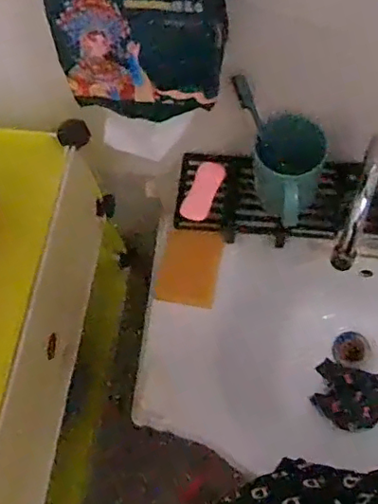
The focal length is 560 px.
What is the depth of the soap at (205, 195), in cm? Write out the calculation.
Edge pixels: (215, 162), (190, 220)
True size ≈ 8.2 cm
Size in pixels = √((215 - 190)² + (220 - 162)²) = 63 px
Depth = focal length · true size / size in pixels = 560 · 8.2 / 63 = 72.9 cm
